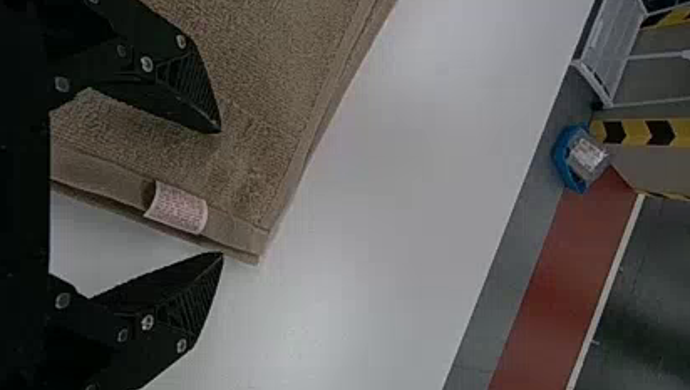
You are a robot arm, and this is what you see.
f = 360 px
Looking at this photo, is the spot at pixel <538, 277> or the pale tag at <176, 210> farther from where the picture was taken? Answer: The spot at pixel <538, 277> is further.
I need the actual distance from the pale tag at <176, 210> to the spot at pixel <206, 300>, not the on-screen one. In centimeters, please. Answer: Best guess: 4.6 cm.
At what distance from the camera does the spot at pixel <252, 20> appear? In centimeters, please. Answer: I'd estimate 19.0 cm.
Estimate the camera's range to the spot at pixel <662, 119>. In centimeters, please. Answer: The depth is 162.5 cm.
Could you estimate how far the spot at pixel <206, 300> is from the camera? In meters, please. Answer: The depth is 0.164 m.
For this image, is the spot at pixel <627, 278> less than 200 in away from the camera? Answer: Yep.
